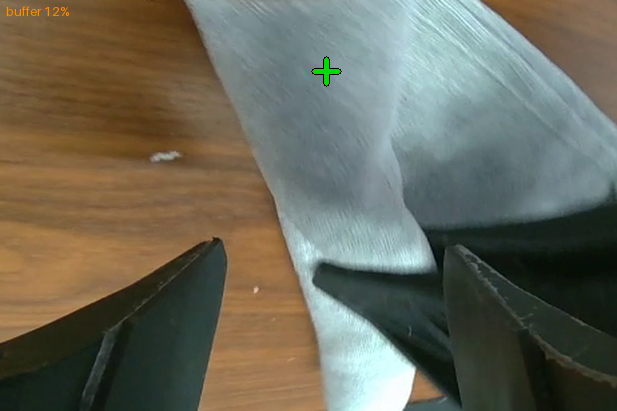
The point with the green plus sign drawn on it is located 5 cm from the end effector's fingertips.
